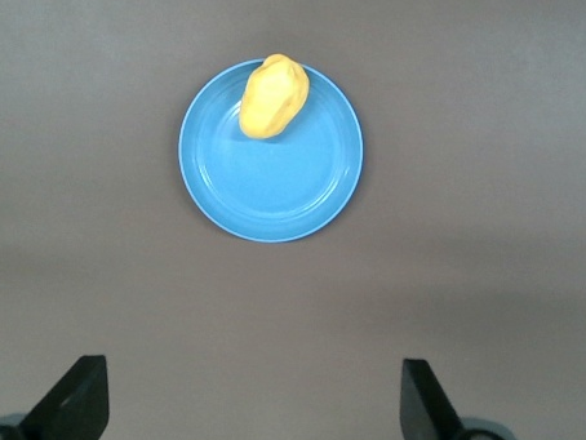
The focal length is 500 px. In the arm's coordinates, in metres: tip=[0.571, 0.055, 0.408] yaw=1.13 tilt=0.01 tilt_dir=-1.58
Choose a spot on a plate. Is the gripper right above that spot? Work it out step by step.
Plate: pixel (271, 180)
Where the gripper would land: (282, 198)
Error right in the image ≈ -0.011 m
Error up in the image ≈ 0.021 m
Image right, in the arm's axes = (cos(yaw), sin(yaw)) = (cos(1.13), sin(1.13)) = (0.427, 0.904)
Image up, in the arm's axes = (-sin(yaw), cos(yaw)) = (-0.904, 0.427)
Move = error right × image right + error up × image up = -0.011 × (0.427, 0.904) + 0.021 × (-0.904, 0.427) = (-0.024, -0.001) m
Target = tip + move = (0.571, 0.055) + (-0.024, -0.001) = (0.547, 0.054) m
Distance to move = √((-0.024)² + (-0.001)²) = 0.024 m
Lined up (within 0.02 m)? 0.024 ≥ 0.02, so no
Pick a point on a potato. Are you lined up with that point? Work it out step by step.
Potato: pixel (271, 97)
Where the gripper would land: (282, 198)
Error right in the image ≈ -0.007 m
Error up in the image ≈ 0.109 m
Image right, in the arm's axes = (cos(yaw), sin(yaw)) = (cos(1.13), sin(1.13)) = (0.427, 0.904)
Image up, in the arm's axes = (-sin(yaw), cos(yaw)) = (-0.904, 0.427)
Move = error right × image right + error up × image up = -0.007 × (0.427, 0.904) + 0.109 × (-0.904, 0.427) = (-0.102, 0.040) m
Target = tip + move = (0.571, 0.055) + (-0.102, 0.040) = (0.469, 0.095) m
Distance to move = √((-0.102)² + 0.040²) = 0.110 m
Lined up (within 0.02 m)? 0.110 ≥ 0.02, so no
